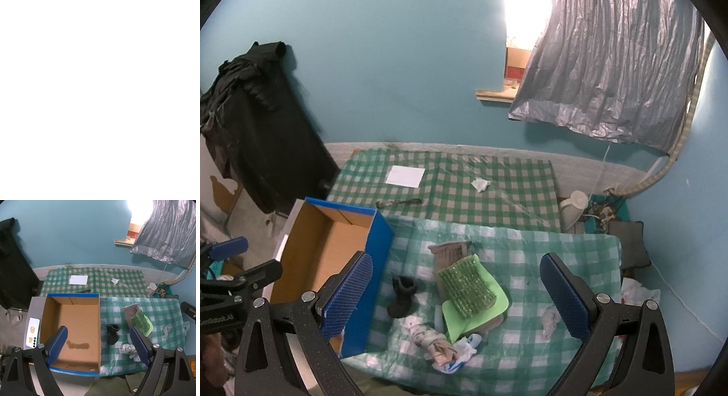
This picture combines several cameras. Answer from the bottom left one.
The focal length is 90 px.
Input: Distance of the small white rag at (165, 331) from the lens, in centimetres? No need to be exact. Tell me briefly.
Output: The z-distance from the camera to the small white rag at (165, 331) is 37 cm.
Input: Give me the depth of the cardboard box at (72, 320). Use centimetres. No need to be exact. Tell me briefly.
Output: Looking through the camera, the cardboard box at (72, 320) is about 42 cm away.
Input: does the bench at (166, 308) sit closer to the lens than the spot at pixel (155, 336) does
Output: No
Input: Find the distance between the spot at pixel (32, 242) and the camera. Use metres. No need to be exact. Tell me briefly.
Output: The distance from the camera to the spot at pixel (32, 242) is 0.63 m.
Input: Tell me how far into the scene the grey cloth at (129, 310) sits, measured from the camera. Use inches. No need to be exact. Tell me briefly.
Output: The depth of the grey cloth at (129, 310) is 15 in.
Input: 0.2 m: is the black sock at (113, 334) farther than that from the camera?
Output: Yes
